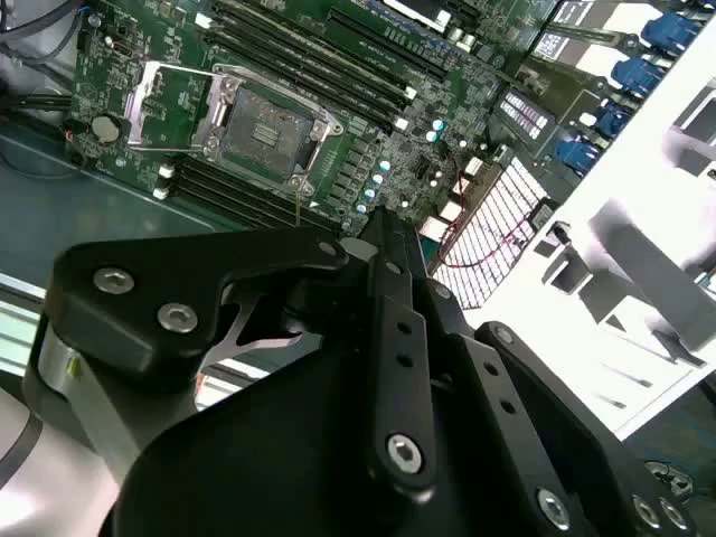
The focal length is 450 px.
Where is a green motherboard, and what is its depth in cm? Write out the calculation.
Location: (337, 109)
Endpoints: (71, 116), (488, 116)
Span in pixels = 488 - 71 = 417 px
Physical span ≈ 32.0 cm
Distance from the camera = focal length · physical span / span in pixels = 450 · 32.0 / 417 = 34.5 cm
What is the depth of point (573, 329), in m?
0.454
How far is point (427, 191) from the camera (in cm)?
36.0
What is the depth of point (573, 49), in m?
0.304
